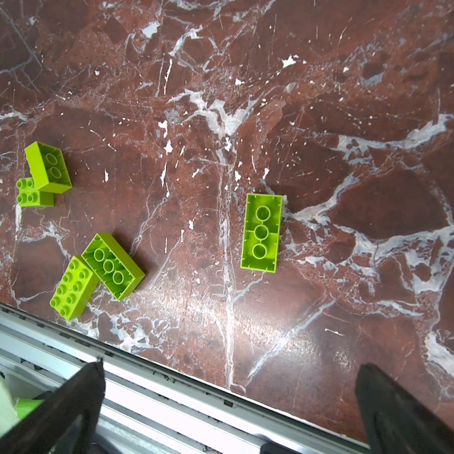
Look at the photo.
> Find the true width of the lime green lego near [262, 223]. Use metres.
Approx. 0.031 metres.
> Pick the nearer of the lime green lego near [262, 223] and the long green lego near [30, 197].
The lime green lego.
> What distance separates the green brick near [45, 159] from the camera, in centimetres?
Approx. 29.0 centimetres.
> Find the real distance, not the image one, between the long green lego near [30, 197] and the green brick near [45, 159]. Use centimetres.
Approx. 4.7 centimetres.
